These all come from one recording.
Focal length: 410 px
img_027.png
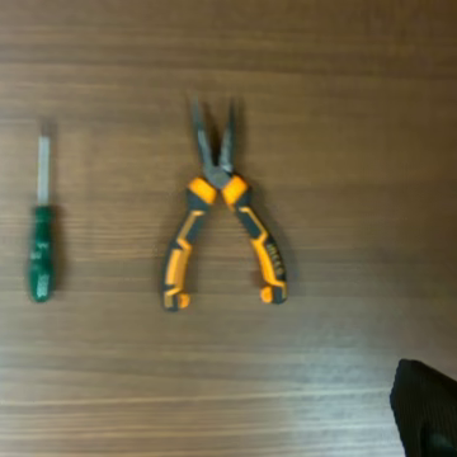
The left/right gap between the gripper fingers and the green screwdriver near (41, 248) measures 115 millimeters to the left.
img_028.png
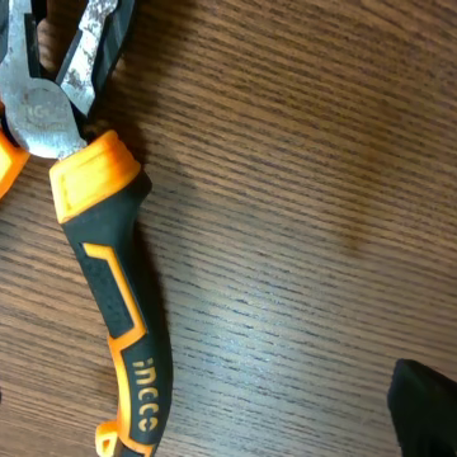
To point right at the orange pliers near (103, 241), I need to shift 20 millimeters to the left and 30 millimeters up.
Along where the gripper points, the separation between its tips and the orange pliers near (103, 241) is 10 millimeters.
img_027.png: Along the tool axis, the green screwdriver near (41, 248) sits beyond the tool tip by 198 millimeters.
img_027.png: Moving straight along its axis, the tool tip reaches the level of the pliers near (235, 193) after 209 millimeters.
